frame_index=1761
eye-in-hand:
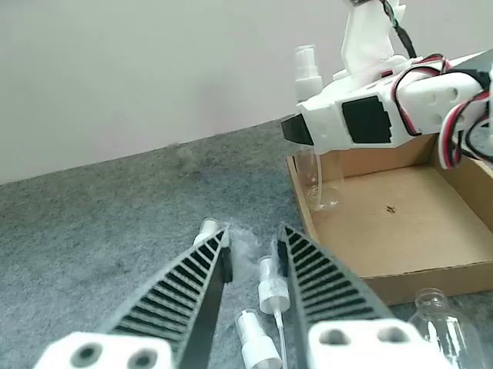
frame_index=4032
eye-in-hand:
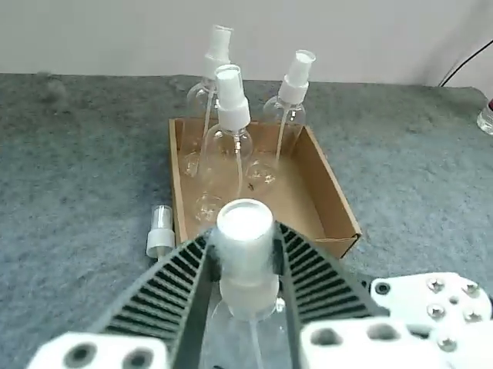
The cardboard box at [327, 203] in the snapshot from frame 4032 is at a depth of 33 cm.
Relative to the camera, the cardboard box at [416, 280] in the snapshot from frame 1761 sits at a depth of 23 cm.
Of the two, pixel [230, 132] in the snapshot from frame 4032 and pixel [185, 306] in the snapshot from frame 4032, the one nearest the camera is pixel [185, 306] in the snapshot from frame 4032.
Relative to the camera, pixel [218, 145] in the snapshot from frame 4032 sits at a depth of 26 cm.
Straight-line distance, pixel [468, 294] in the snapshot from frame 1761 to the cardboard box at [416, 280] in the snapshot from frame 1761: 5 cm.
